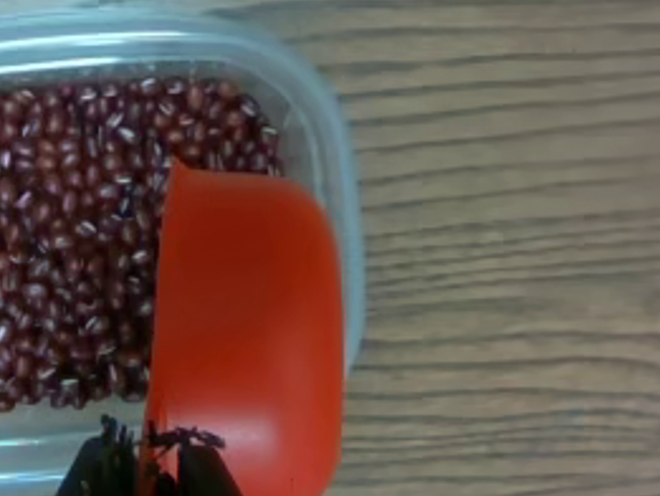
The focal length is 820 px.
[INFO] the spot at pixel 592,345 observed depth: 0.326 m
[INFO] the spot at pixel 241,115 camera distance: 0.238 m
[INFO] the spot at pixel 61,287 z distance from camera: 0.223 m
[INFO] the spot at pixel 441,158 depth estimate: 0.300 m
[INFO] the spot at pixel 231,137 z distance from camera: 0.239 m
